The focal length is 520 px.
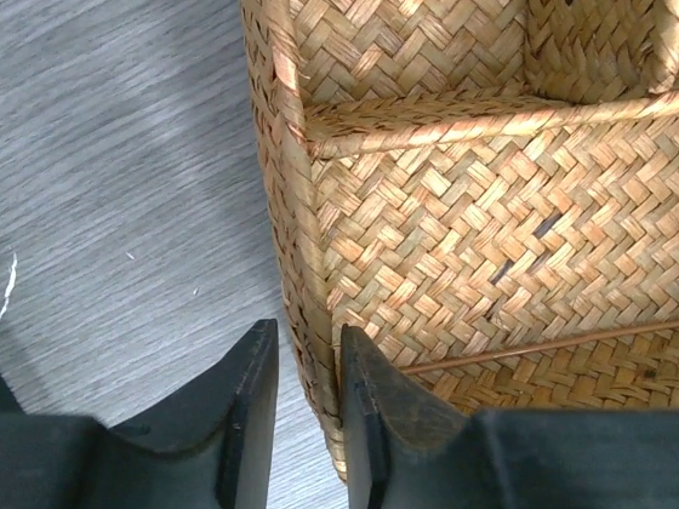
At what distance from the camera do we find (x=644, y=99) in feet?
0.389

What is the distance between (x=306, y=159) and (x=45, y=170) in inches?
3.79

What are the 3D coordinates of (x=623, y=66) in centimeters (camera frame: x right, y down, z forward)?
(6.4, -4.2, 12.1)

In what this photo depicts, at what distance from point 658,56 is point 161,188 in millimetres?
136

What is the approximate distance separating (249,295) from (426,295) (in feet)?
0.205

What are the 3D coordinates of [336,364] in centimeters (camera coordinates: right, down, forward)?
(-0.1, 2.7, 13.0)

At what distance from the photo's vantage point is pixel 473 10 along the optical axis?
0.510 feet

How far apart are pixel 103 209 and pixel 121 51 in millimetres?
48

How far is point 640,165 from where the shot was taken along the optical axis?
0.184 metres

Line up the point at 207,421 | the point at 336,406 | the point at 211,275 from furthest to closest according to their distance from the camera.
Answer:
1. the point at 211,275
2. the point at 336,406
3. the point at 207,421

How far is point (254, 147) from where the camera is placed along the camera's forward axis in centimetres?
16.5

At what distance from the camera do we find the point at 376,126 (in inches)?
4.83

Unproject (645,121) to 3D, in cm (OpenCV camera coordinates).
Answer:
(10.0, -4.4, 17.7)

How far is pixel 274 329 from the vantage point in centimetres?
13.7

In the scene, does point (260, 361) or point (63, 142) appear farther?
point (63, 142)

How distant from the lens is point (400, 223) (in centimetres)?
17.5

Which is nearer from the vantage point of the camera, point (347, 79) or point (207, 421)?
point (207, 421)

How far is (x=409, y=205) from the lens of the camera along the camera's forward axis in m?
0.174

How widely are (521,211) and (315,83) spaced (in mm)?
83

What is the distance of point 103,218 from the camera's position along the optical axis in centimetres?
16.5

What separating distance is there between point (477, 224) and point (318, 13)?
3.33 inches

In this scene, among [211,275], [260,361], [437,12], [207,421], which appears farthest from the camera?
[211,275]

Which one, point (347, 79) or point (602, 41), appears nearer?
point (602, 41)
